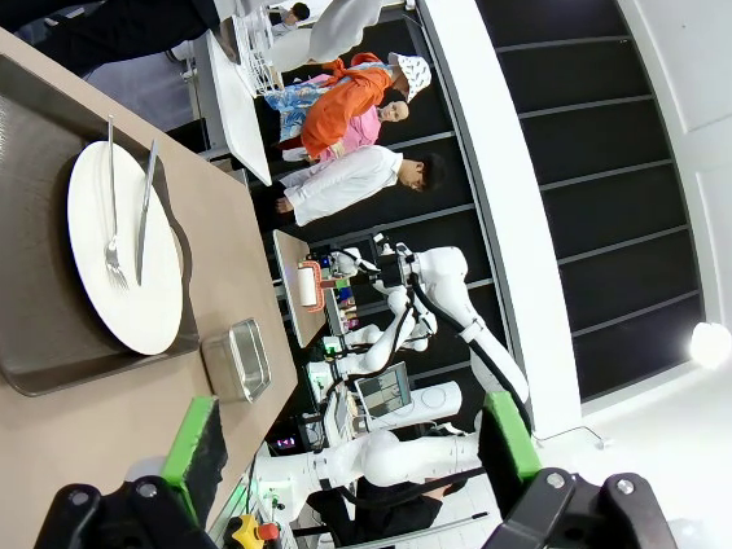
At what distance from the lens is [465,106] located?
455.1 cm

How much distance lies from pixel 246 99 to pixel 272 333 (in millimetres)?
976

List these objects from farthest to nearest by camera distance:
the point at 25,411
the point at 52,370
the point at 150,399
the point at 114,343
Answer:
the point at 150,399 → the point at 114,343 → the point at 52,370 → the point at 25,411

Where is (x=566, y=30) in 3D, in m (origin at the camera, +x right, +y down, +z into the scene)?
(2.309, -2.762, 4.532)

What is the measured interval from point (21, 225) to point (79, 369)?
0.140 meters

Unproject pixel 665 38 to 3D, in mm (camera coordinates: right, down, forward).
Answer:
(3333, -2589, 3994)

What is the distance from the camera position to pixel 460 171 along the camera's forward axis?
4.670m

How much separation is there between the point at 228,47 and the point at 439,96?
141.87 inches

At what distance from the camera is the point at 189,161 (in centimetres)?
84.3

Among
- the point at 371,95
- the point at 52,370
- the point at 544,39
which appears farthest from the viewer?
the point at 544,39

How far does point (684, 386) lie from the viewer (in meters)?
4.323

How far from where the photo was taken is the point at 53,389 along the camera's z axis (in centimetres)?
30.1

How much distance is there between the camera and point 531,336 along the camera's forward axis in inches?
182.63

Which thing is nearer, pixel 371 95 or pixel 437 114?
pixel 371 95

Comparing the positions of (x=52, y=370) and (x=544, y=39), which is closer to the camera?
(x=52, y=370)

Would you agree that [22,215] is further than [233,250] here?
No

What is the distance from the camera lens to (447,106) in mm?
4649

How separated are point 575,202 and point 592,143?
2.315 ft

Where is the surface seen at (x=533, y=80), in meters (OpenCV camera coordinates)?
(1.806, -2.066, 4.553)

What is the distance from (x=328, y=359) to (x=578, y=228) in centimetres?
342.6

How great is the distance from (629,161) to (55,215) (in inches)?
212.62

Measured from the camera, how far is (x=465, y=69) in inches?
178.82

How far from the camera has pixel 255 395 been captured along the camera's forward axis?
2.441ft
